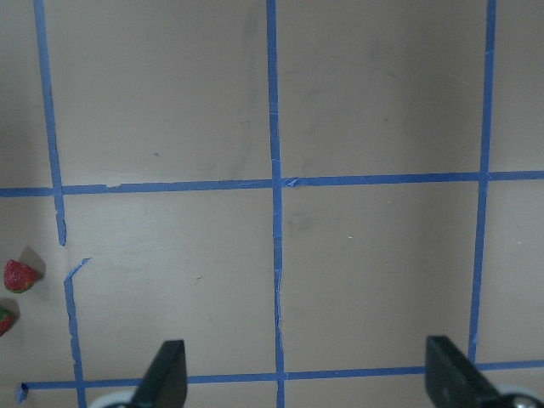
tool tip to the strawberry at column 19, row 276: 389 millimetres
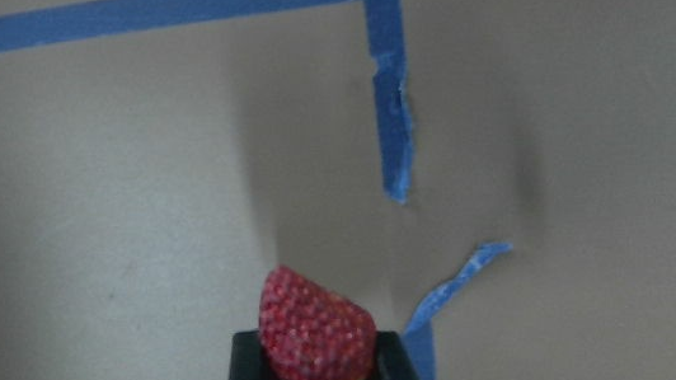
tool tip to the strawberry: 29 millimetres
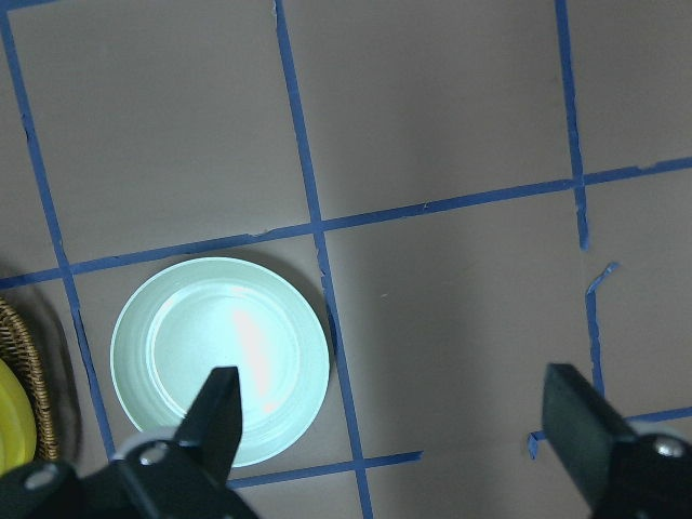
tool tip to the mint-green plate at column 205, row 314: 344 millimetres
